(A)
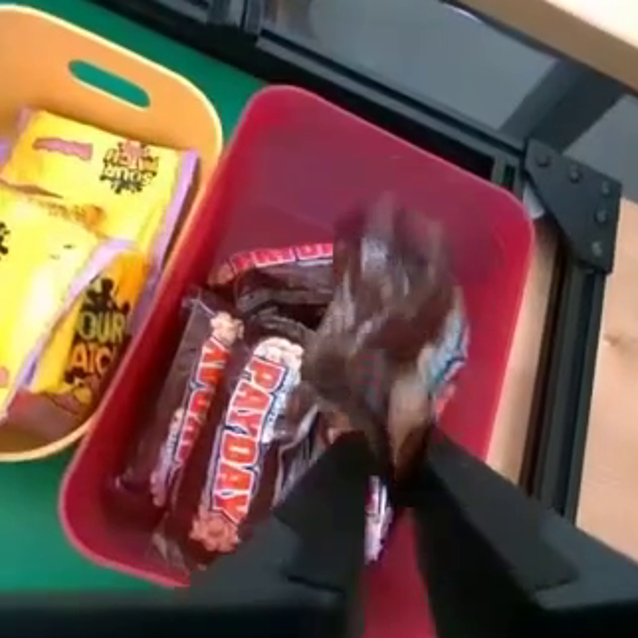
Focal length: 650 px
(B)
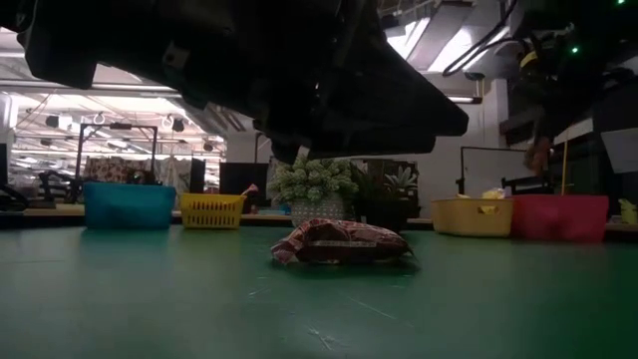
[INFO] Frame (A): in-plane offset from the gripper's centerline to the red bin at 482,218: Right: 6 cm and up: 1 cm.
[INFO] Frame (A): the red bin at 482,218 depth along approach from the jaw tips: 19 cm.
